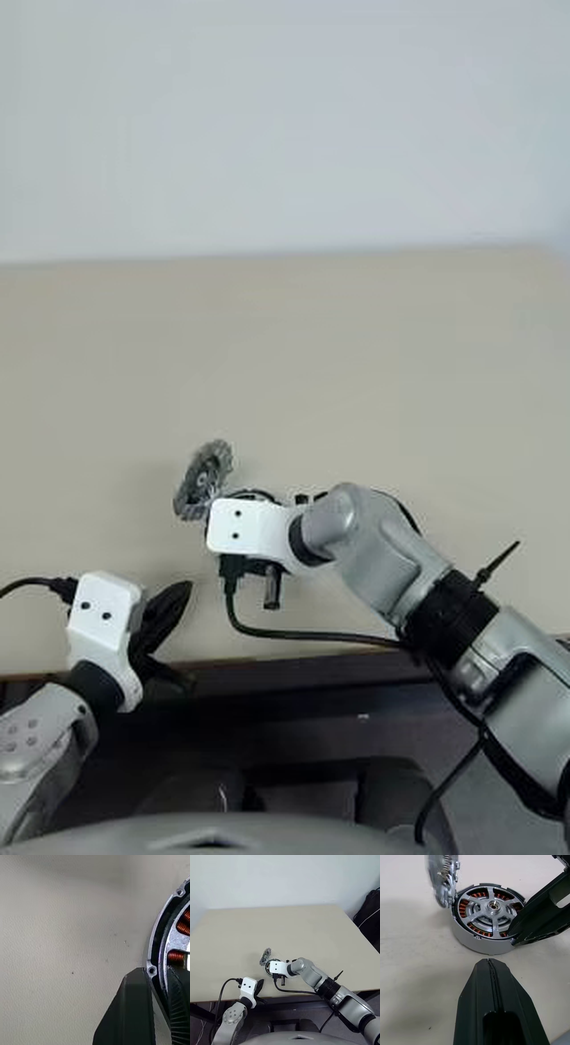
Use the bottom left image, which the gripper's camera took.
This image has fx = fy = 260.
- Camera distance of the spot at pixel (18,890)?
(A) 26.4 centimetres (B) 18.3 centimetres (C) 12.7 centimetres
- (C) 12.7 centimetres
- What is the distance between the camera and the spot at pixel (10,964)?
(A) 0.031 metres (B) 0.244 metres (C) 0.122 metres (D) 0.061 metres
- (C) 0.122 metres
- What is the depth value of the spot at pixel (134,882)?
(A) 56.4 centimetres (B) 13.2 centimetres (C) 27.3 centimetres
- (B) 13.2 centimetres
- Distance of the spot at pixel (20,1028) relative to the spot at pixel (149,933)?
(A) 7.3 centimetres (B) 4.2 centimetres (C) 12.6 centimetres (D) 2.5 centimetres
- (A) 7.3 centimetres
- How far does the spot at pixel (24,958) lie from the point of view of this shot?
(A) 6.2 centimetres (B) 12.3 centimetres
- (B) 12.3 centimetres
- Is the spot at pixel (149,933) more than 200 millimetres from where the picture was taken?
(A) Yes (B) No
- (B) No
